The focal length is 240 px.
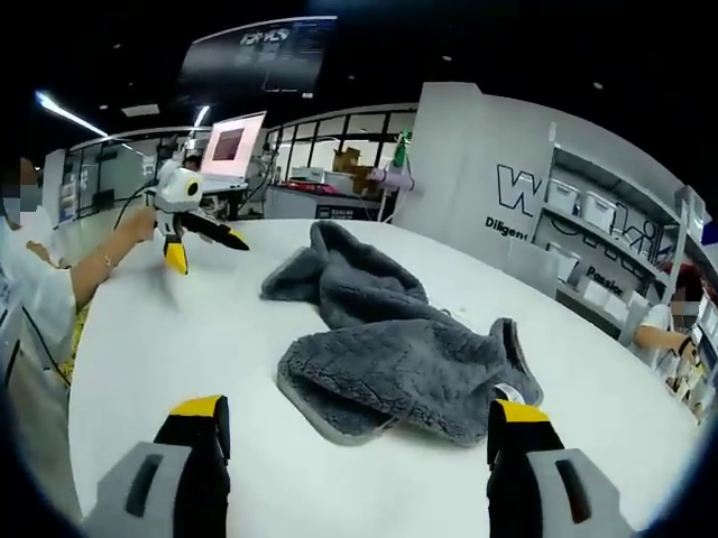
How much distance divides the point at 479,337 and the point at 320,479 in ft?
0.73

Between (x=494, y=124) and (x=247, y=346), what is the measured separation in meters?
2.99

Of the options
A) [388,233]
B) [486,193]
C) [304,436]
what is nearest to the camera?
[304,436]

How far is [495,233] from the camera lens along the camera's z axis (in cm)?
215.3

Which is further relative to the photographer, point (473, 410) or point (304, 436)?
point (473, 410)

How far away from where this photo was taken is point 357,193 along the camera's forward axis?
263.8 centimetres

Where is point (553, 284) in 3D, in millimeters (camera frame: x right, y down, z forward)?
(1241, -18, 1137)

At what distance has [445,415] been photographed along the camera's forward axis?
0.564ft

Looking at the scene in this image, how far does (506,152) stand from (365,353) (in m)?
2.74

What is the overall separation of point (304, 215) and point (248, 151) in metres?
1.75

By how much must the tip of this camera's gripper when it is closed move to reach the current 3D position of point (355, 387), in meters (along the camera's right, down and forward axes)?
(-0.015, 0.025, 0.049)

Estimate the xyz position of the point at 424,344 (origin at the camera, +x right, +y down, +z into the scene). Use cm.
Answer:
(6.8, 6.1, 23.6)

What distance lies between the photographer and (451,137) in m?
2.25

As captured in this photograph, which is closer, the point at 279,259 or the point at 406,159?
the point at 279,259

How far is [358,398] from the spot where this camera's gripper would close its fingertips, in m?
0.06

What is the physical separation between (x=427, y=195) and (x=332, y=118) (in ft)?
10.16

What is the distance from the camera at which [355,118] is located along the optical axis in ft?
11.83

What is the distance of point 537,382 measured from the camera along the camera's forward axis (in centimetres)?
24.8

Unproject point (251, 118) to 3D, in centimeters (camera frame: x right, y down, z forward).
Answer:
(-34.5, -53.9, 55.1)

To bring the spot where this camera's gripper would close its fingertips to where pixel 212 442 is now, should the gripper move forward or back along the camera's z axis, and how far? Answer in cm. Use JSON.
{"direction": "back", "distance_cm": 7.0}

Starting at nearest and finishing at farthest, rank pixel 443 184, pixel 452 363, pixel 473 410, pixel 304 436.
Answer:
pixel 304 436
pixel 473 410
pixel 452 363
pixel 443 184

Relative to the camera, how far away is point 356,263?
39.8cm

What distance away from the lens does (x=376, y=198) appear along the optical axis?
2.71m

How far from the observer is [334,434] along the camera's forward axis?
160mm

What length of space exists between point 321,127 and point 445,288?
5.19 meters

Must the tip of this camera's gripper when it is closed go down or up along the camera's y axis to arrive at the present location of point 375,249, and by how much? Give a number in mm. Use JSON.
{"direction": "up", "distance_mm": 120}

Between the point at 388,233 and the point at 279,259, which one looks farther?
the point at 388,233
